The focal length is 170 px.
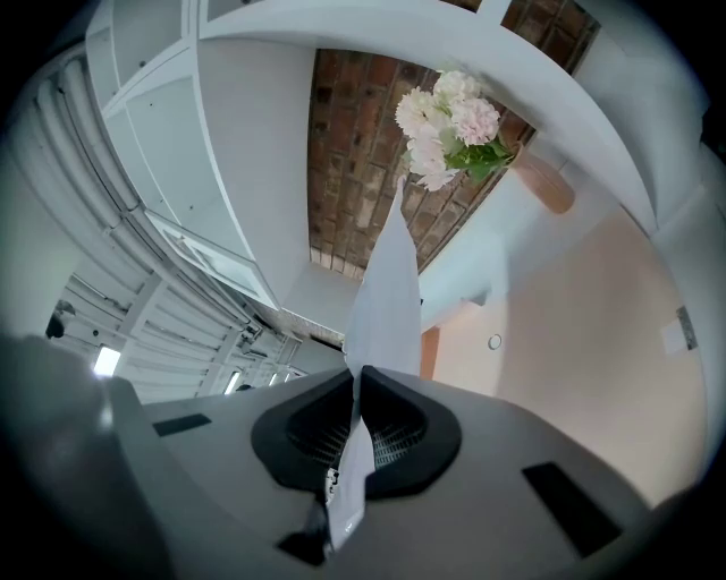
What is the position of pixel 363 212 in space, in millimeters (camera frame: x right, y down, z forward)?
(-4, -244, 534)

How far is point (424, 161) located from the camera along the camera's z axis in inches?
6.81

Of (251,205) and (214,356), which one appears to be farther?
(214,356)

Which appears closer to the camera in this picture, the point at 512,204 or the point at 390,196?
the point at 512,204

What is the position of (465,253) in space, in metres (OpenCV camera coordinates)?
(0.273, -0.093, 0.426)

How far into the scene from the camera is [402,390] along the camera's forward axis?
78mm

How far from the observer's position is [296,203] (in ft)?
1.426

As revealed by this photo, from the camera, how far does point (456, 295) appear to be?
452 mm

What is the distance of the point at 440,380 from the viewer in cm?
35.9

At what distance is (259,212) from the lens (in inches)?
12.11

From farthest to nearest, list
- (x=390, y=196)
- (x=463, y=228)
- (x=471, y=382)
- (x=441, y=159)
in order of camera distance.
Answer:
(x=390, y=196) > (x=463, y=228) > (x=471, y=382) > (x=441, y=159)

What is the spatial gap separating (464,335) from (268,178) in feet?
1.739

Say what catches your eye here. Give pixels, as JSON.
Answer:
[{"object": "paper", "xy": [386, 292]}]

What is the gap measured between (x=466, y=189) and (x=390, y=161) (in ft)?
0.673

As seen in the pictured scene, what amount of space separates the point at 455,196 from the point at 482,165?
0.837 feet

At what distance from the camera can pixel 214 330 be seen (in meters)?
2.277

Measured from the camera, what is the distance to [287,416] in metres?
0.056

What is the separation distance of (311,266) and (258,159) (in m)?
0.519
